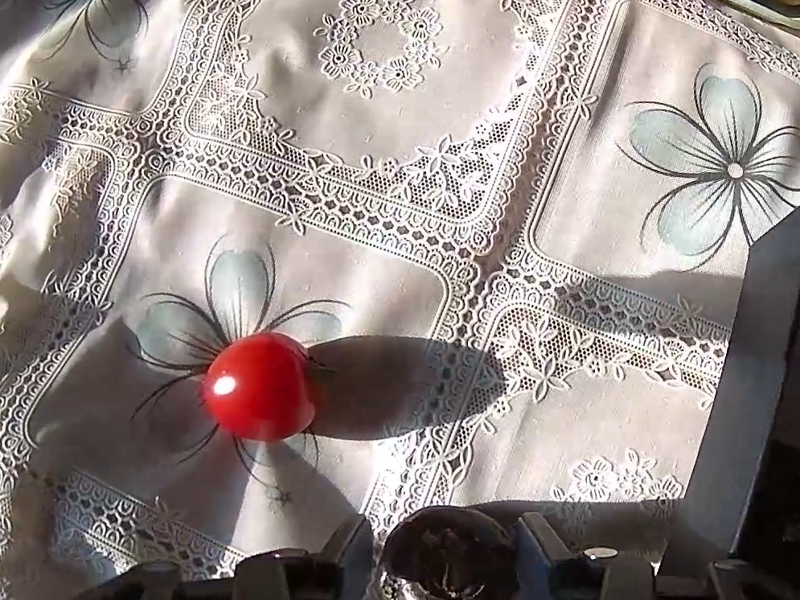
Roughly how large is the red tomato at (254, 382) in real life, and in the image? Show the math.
Real size ~ 3.0 cm
Edges: (248, 336), (263, 441)
Apparent size = sqrt((263 - 248)**2 + (441 - 336)**2) = 106 px
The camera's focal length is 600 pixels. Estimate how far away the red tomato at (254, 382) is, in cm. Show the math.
Depth = focal length * real size / apparent size = 600 * 3.0 / 106 = 17.0 cm
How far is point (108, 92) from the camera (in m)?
0.185
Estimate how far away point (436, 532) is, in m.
0.130
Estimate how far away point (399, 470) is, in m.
0.181
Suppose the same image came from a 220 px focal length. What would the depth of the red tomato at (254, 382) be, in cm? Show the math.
Depth = focal length * real size / apparent size = 220 * 3.0 / 106 = 6.2 cm
